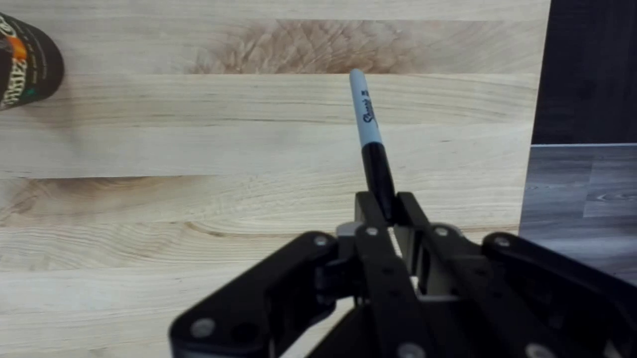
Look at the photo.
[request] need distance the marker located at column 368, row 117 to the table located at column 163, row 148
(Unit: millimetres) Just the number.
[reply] 197
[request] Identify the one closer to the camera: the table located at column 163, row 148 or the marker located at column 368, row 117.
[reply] marker
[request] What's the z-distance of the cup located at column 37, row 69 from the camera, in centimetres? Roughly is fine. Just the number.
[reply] 26
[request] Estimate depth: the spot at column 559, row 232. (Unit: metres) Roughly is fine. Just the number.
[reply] 1.26
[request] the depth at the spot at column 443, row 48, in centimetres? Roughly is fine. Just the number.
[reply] 31
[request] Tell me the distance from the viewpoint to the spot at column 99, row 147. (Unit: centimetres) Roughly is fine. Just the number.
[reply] 31
